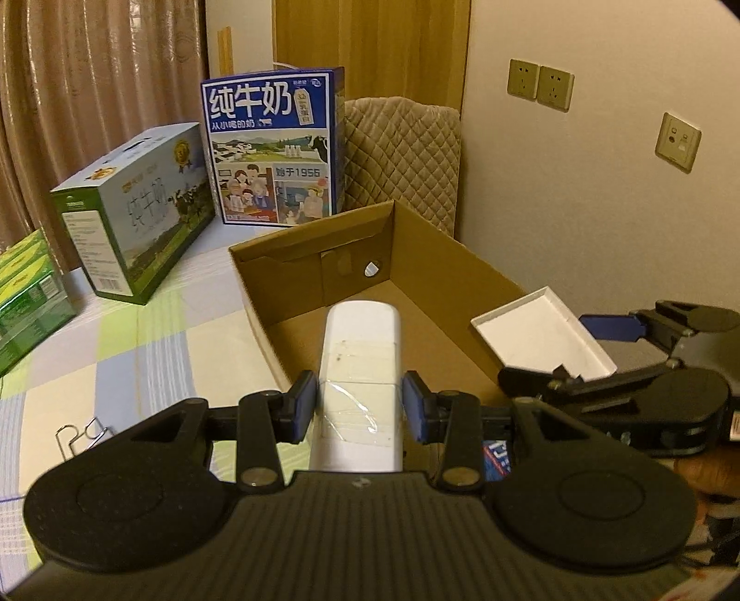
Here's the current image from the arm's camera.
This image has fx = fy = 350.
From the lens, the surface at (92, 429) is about 12 inches away.
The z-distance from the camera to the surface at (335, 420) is 5 inches.
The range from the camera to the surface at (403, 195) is 31 inches.
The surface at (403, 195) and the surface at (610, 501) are 31 inches apart.
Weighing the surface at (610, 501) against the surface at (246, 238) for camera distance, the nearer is the surface at (610, 501).
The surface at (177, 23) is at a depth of 35 inches.
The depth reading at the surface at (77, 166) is 38 inches.
